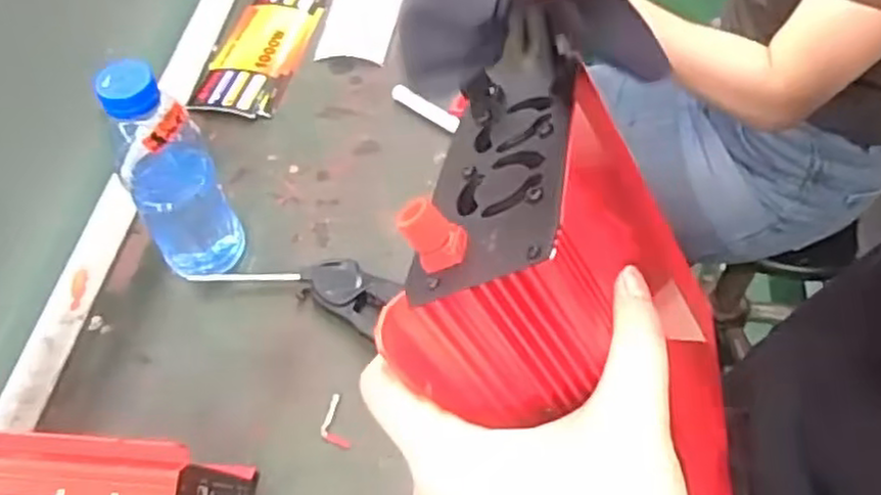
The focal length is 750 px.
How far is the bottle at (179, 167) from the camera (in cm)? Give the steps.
Endpoints: (117, 60), (214, 274)
Real span ≈ 18.8 cm
Span in the image = √((214 − 117)² + (274 − 60)²) = 235 px
Distance = focal length × real span ÷ span in the image = 750 × 18.8 ÷ 235 = 60.0 cm
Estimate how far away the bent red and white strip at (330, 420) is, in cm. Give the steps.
Endpoints: (334, 393), (345, 449)
Real span ≈ 4.5 cm
Span in the image = √((345 − 334)² + (449 − 393)²) = 57 px
Distance = focal length × real span ÷ span in the image = 750 × 4.5 ÷ 57 = 59.2 cm
